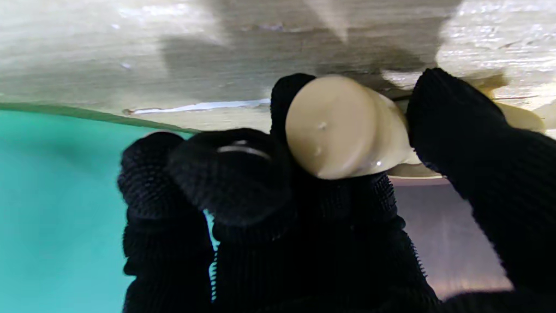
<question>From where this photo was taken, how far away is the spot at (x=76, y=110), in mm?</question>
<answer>119 mm or so.</answer>
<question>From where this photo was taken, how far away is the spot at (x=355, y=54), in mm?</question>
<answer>77 mm or so.</answer>
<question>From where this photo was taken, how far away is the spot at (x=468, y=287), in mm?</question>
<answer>442 mm or so.</answer>
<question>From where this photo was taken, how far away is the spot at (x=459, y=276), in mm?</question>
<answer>446 mm or so.</answer>
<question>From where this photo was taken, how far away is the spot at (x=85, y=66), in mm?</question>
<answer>82 mm or so.</answer>
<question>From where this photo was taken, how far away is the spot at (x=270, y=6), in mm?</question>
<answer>57 mm or so.</answer>
